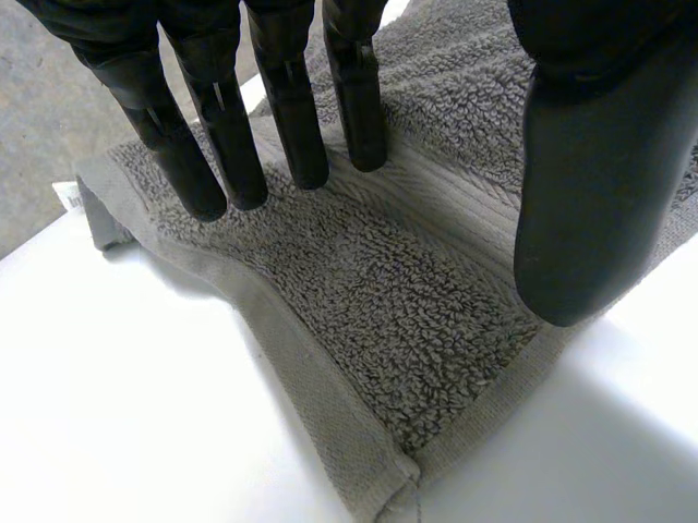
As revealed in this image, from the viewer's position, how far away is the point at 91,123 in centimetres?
55.7

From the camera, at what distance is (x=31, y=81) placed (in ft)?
1.681

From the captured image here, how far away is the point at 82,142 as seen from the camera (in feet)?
1.837

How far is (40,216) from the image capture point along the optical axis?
1.871ft

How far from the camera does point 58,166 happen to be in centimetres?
55.8

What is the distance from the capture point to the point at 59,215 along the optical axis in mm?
580
